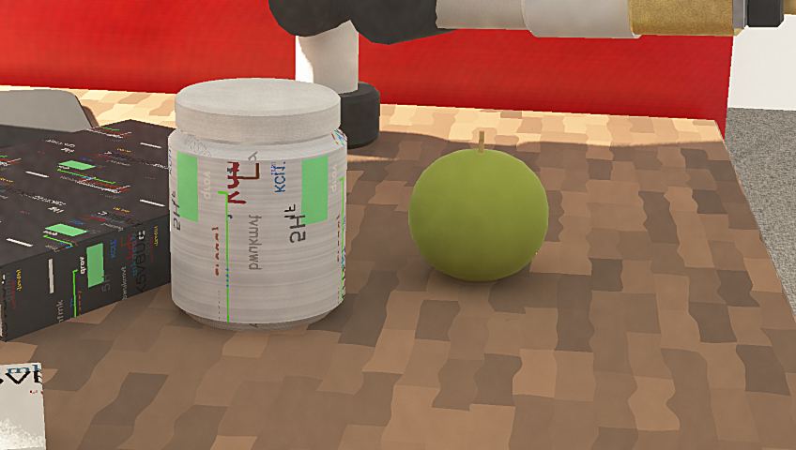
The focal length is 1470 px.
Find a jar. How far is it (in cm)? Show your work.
Position in the image: (257, 203)
Edges: (257, 78), (257, 331)
Span in the image = 331 − 78 = 253 px
True span ≈ 11.5 cm
Distance from the camera = focal length × true span ÷ span in the image = 1470 × 11.5 ÷ 253 = 66.8 cm
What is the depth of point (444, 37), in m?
1.098
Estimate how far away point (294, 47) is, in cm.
111.3
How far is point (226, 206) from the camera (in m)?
0.616
